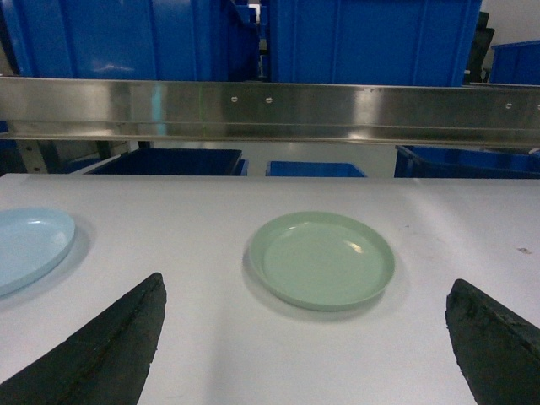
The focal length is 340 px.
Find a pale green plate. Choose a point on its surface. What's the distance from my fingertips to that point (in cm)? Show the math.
Where the fingertips would meet: at (306, 285), depth ≈ 10.1 cm
Pale green plate: at (321, 259), depth ≈ 44.6 cm
Ahead = object depth - fingertip depth = 44.6 - 10.1 = 34.5 cm
Right of the fingertips ≈ 5.0 cm
Down from the fingertips ≈ 4.4 cm
Total distance = sqrt(ahead^2 + right^2 + down^2) = sqrt(34.5^2 + 5.0^2 + 4.4^2) = 35.1 cm
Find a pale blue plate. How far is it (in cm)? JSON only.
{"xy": [25, 246], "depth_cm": 44.9}
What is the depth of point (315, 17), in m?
0.52
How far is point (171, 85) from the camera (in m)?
0.54
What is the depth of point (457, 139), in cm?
59.6
